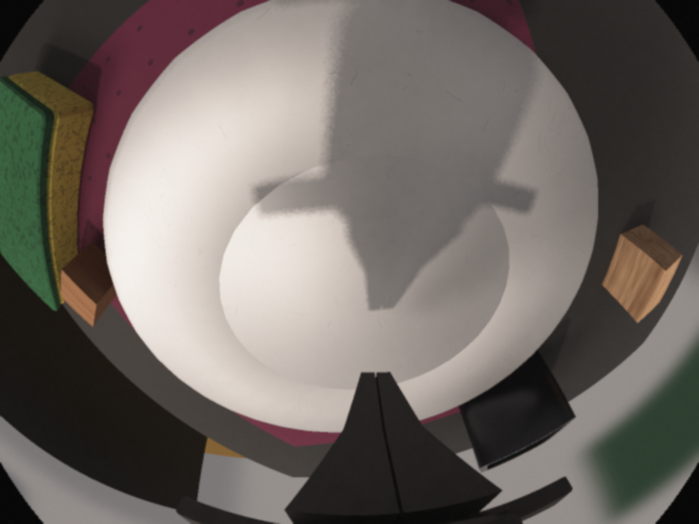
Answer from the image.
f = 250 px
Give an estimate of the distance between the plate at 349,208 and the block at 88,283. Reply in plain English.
Looks like 0.13 m.
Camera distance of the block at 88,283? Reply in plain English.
Its depth is about 0.07 m.
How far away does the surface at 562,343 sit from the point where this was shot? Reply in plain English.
Looks like 0.17 m.
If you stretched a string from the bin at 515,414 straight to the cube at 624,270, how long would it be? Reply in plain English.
Looks like 0.14 m.
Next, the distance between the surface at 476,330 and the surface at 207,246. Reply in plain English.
About 0.14 m.
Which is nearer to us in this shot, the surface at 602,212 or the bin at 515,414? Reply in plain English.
The surface at 602,212 is in front.
